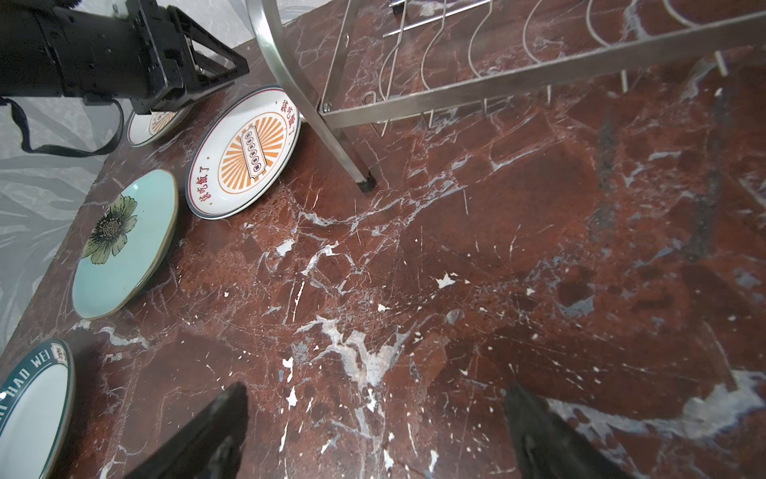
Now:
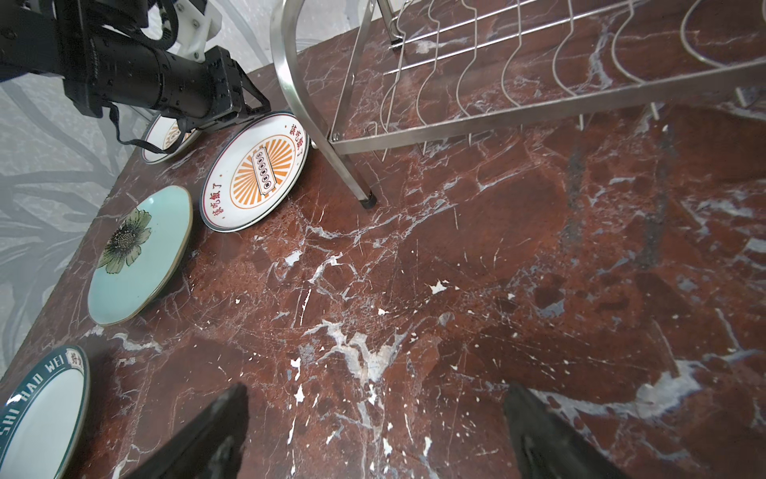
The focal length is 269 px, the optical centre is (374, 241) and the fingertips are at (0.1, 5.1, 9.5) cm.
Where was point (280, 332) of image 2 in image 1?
[272, 329]
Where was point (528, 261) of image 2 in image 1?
[550, 251]
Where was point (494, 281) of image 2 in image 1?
[510, 274]
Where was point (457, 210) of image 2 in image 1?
[467, 193]
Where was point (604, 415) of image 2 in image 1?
[643, 433]
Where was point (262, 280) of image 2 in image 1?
[252, 272]
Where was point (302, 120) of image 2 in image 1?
[289, 90]
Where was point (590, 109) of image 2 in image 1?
[630, 64]
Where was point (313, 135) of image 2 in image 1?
[302, 107]
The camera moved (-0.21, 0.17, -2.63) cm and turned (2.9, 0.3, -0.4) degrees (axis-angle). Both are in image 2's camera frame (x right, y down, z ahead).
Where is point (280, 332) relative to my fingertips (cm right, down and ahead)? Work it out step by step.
Match in image 1: (272, 329)
Lens distortion: small, but non-square pixels can throw off triangulation
Estimated depth ≈ 25.9 cm
Right of the camera ≈ -9.0 cm
Down from the camera ≈ 8.2 cm
Offset = (right, down, depth) − fingertips = (-9.0, 8.2, 25.9) − (0.1, 5.1, 9.5) = (-9.1, 3.1, 16.4) cm
Is that point where the fingertips would close? no
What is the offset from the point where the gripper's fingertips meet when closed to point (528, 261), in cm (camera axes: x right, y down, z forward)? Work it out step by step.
Match in image 1: (550, 251)
Lens distortion: small
With the camera's turn undone = (550, 251) rotated by (-2.9, -0.3, 0.4) degrees = (548, 266)
Shift in x = 548 − 528 = 20 px
Pixels from centre = 548 − 374 = 174 px
Depth = (focal length × move right − pixels from centre × move ahead) / shift = (269 × (-0.21) − 174 × (-2.63)) / 20 = (-56.49 − (-457.62)) / 20 = 401.13 / 20 = 20.1 cm
Right of the camera = (x − centre x) × depth / focal length = (528 − 374) × 20.1 / 269 = 11.5 cm
Down from the camera = (y − centre y) × depth / focal length = (261 − 241) × 20.1 / 269 = 1.5 cm
Offset = (right, down, depth) − fingertips = (11.5, 1.5, 20.1) − (0.1, 5.1, 9.5) = (11.4, -3.6, 10.6) cm
Is that point where the fingertips would close? no
